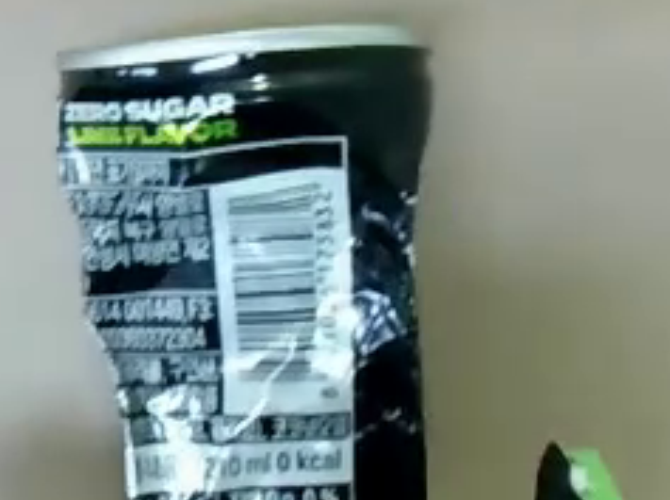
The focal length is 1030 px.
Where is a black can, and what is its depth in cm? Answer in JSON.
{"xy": [255, 433], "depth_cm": 11.3}
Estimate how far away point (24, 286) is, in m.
0.138
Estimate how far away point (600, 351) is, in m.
0.132
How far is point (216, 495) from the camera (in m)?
0.114
